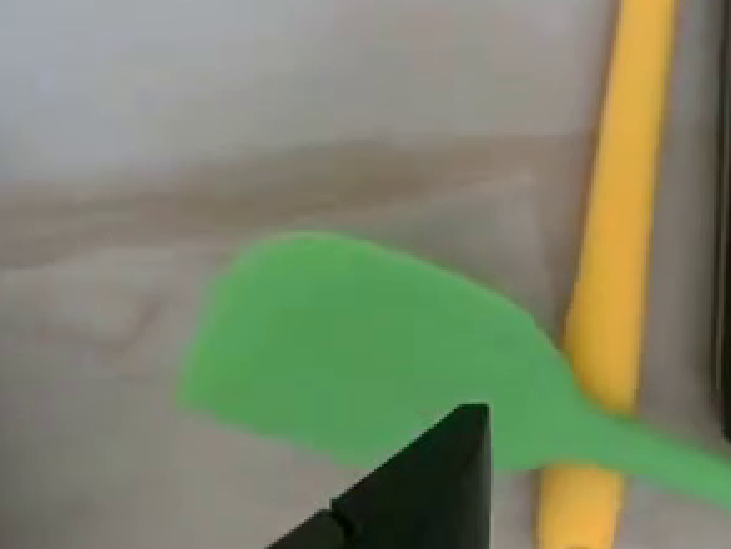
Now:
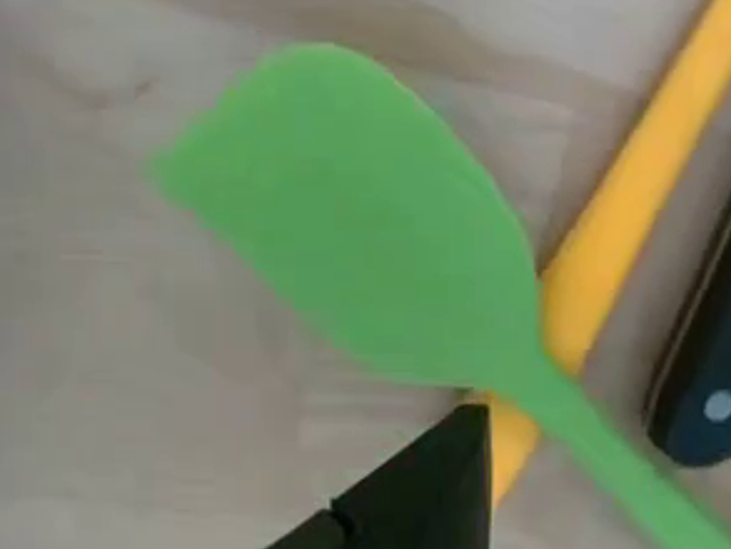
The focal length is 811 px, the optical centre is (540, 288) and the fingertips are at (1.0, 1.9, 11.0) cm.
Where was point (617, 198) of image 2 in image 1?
[605, 232]
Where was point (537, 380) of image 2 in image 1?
[593, 431]
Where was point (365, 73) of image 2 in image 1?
[320, 243]
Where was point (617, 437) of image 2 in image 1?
[694, 452]
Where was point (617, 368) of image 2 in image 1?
[675, 384]
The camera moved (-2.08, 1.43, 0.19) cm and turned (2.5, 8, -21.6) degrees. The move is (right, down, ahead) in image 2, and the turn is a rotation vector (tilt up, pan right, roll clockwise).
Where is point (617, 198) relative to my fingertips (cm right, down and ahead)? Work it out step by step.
In image 1: (605, 232)
Lens distortion: small
Without the rotation = (605, 232) rotated by (-2.5, -8, 21.6) degrees = (504, 273)
Shift in x = 504 - 617 = -113 px
Pixels from centre = 504 - 540 = -36 px
Depth = (focal length * move right - pixels from centre * move ahead) / shift = (811 * (-2.08) - (-36) * 0.19) / (-113) = (-1686.88 - (-6.84)) / (-113) = -1680.04 / (-113) = 14.9 cm
Right of the camera = (x - centre x) * depth / focal length = (617 - 540) * 14.9 / 811 = 1.4 cm
Down from the camera = (y - centre y) * depth / focal length = (198 - 288) * 14.9 / 811 = -1.7 cm
Offset = (right, down, depth) - fingertips = (1.4, -1.7, 14.9) - (1.0, 1.9, 11.0) = (0.4, -3.6, 3.9) cm
Would the fingertips close on that exact spot? no
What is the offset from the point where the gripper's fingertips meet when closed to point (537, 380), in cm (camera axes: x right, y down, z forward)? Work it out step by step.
In image 1: (593, 431)
Lens distortion: small
Without the rotation = (593, 431) rotated by (-2.5, -8, 21.6) degrees = (418, 456)
Shift in x = 418 - 537 = -119 px
Pixels from centre = 418 - 540 = -122 px
Depth = (focal length * move right - pixels from centre * move ahead) / shift = (811 * (-2.08) - (-122) * 0.19) / (-119) = (-1686.88 - (-23.18)) / (-119) = -1663.7 / (-119) = 14.0 cm
Right of the camera = (x - centre x) * depth / focal length = (537 - 540) * 14.0 / 811 = -0.1 cm
Down from the camera = (y - centre y) * depth / focal length = (380 - 288) * 14.0 / 811 = 1.6 cm
Offset = (right, down, depth) - fingertips = (-0.1, 1.6, 14.0) - (1.0, 1.9, 11.0) = (-1.1, -0.3, 3.0) cm
Would the fingertips close on that exact spot? no
